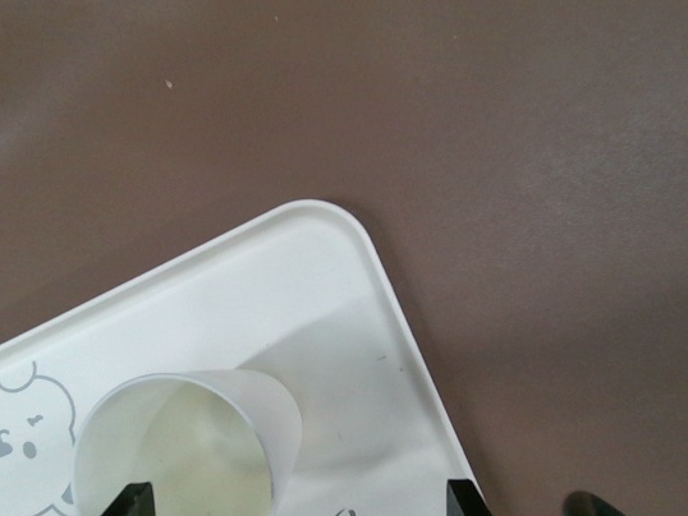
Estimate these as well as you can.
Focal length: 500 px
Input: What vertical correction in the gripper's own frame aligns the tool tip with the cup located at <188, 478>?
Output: Go 3 centimetres down.
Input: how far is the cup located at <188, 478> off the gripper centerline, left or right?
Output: It's 6 centimetres left.
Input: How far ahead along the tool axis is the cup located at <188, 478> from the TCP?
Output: Something like 6 centimetres.
